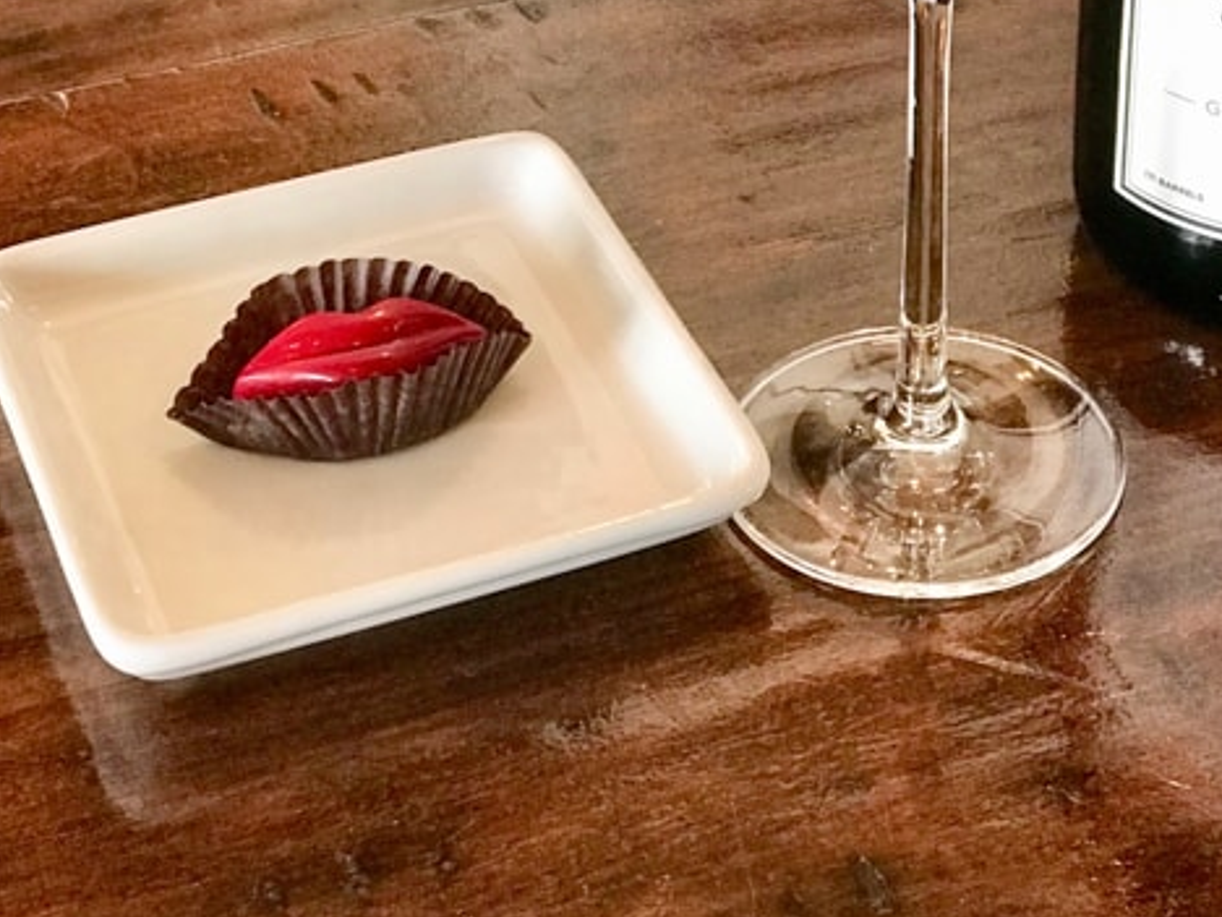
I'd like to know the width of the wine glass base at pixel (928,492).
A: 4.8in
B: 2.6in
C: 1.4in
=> B
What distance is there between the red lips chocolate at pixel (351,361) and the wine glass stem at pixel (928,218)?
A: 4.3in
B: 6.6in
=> A
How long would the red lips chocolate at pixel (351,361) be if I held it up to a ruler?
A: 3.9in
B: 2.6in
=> B
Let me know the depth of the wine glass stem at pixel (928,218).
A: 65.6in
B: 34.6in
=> B
